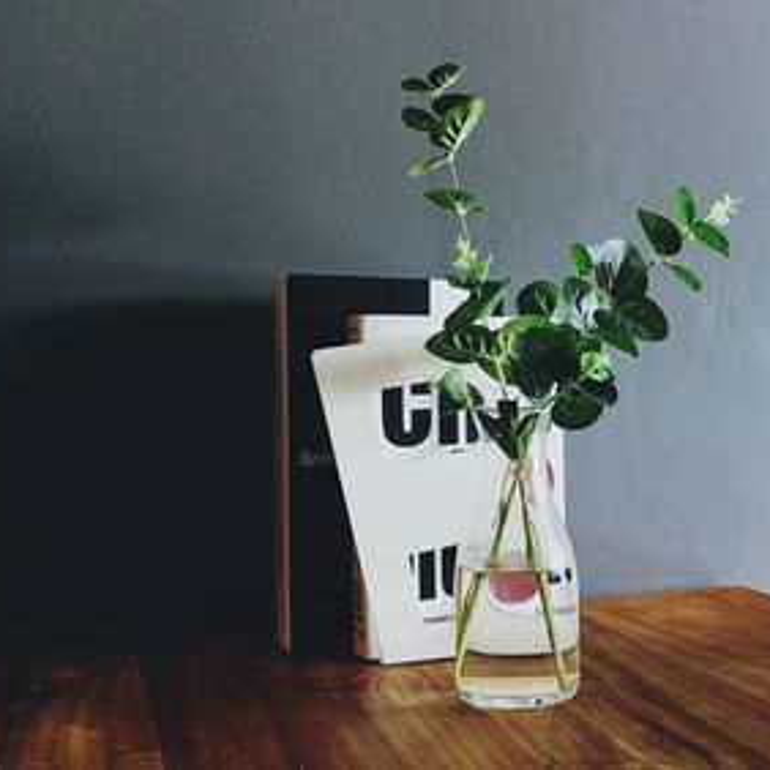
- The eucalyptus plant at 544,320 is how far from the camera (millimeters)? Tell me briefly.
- Close to 872 millimetres.
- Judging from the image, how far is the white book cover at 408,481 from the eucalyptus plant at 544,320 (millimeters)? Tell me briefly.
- approx 145 millimetres
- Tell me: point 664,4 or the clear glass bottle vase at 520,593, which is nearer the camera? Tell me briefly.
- It's the clear glass bottle vase at 520,593.
